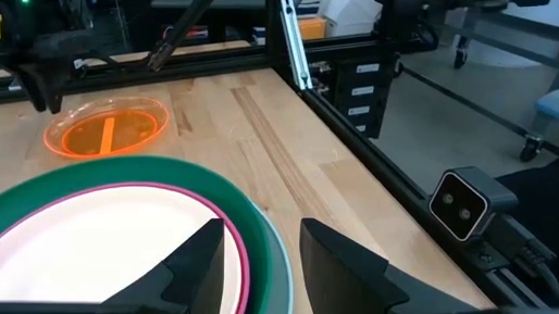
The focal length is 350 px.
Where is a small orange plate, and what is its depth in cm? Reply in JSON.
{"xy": [112, 125], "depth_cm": 47.4}
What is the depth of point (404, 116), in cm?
204.7
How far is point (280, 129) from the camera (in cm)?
44.8
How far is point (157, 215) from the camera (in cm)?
29.0
